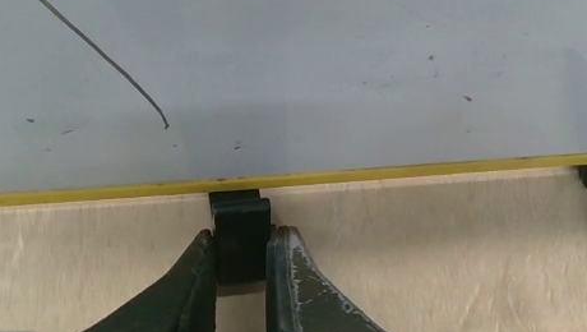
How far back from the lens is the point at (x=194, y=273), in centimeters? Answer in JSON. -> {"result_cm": 10.6}
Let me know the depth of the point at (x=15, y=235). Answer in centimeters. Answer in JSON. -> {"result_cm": 14.3}
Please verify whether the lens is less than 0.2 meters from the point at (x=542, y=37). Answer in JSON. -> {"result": true}
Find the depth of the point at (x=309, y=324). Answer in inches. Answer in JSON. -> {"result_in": 3.3}
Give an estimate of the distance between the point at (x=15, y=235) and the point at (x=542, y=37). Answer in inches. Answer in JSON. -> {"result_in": 5.2}
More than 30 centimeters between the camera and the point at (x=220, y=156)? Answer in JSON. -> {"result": false}
